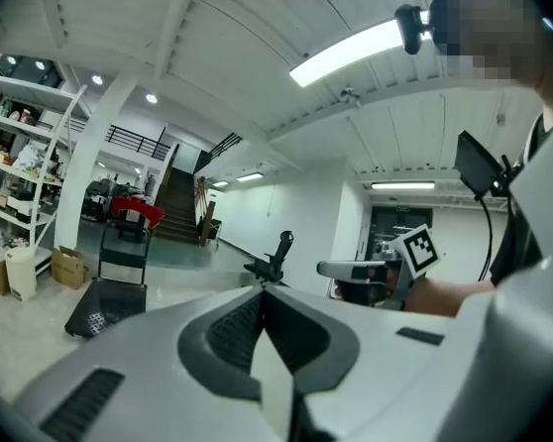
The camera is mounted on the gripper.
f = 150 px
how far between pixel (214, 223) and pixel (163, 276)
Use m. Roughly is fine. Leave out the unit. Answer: 2.75
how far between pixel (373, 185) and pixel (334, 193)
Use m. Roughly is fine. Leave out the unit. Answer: 0.83
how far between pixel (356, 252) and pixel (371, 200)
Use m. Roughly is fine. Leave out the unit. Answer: 1.74
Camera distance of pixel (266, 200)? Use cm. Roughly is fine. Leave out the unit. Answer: 419
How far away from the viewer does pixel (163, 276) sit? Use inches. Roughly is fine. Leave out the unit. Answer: 66
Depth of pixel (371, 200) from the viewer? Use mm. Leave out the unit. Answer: 4195
